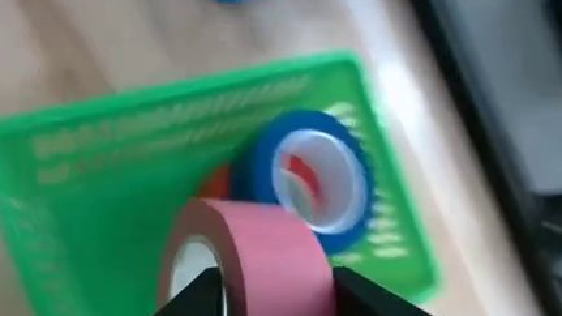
With only the camera's flash lighting them and equally reflective surfaces, which should I tell someone will look brighter, the red tape roll at [269, 314] or the blue tape roll at [308, 175]? the red tape roll
To bring the camera into contact with one of the blue tape roll at [308, 175] or the red tape roll at [269, 314], which needs more travel? the blue tape roll
